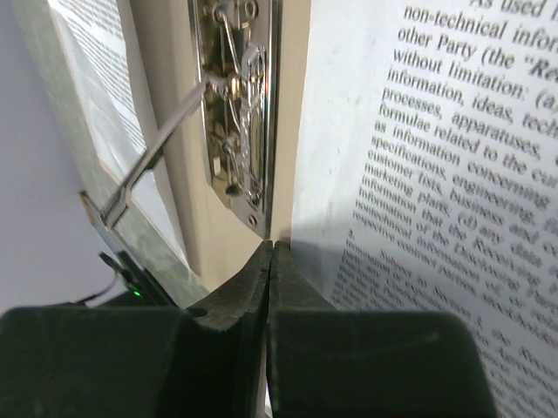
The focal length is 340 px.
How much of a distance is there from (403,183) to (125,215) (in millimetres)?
386

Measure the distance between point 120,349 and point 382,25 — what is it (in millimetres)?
79

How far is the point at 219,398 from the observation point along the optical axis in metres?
0.052

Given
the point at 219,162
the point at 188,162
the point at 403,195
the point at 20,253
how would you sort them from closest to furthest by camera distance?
the point at 403,195 < the point at 219,162 < the point at 188,162 < the point at 20,253

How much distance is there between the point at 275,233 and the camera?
14.5 centimetres

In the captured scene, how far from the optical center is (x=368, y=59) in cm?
8.1

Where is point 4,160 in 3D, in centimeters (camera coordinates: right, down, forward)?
(-43.8, -7.2, 52.8)

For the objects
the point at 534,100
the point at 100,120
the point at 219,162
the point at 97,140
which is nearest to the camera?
the point at 534,100

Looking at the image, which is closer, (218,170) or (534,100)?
(534,100)

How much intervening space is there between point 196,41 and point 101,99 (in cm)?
19.6

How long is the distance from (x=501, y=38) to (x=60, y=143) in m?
0.660

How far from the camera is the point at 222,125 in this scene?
13.4 centimetres

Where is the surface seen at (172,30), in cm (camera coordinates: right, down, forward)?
(-4.8, -7.4, 14.3)

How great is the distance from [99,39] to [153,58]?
82mm

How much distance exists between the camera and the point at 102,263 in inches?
28.00

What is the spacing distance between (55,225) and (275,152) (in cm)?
65.1

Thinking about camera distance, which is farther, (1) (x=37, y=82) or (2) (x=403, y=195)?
(1) (x=37, y=82)

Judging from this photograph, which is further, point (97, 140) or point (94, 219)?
point (94, 219)

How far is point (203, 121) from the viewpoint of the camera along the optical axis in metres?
0.139

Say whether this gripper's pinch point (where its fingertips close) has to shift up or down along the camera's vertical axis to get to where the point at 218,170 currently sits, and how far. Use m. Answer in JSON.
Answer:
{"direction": "up", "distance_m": 0.035}

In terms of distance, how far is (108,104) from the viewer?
26.5 cm

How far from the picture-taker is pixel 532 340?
0.078m

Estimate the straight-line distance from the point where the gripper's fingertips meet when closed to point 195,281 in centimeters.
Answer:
15.4

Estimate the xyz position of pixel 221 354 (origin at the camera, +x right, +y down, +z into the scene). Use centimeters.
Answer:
(-0.9, 2.1, 4.8)

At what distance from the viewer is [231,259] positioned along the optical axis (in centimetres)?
19.6

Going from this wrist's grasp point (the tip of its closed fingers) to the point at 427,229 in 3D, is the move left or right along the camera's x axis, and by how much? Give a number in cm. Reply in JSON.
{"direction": "right", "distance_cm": 4.2}

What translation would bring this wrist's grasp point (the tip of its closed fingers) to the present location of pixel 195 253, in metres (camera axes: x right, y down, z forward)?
(-0.060, 0.015, 0.097)
